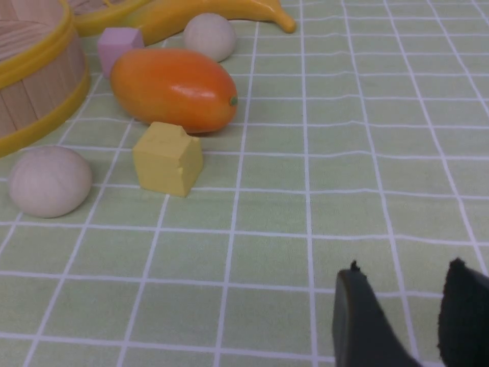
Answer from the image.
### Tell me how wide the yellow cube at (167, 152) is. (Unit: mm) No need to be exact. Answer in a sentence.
The physical width of the yellow cube at (167, 152) comes out to 51 millimeters.

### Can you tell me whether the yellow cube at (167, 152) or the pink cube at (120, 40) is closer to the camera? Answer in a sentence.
In the depth comparison of the yellow cube at (167, 152) and the pink cube at (120, 40), the closer one is the yellow cube.

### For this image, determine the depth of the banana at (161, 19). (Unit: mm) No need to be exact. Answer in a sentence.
The distance from the camera to the banana at (161, 19) is 486 millimeters.

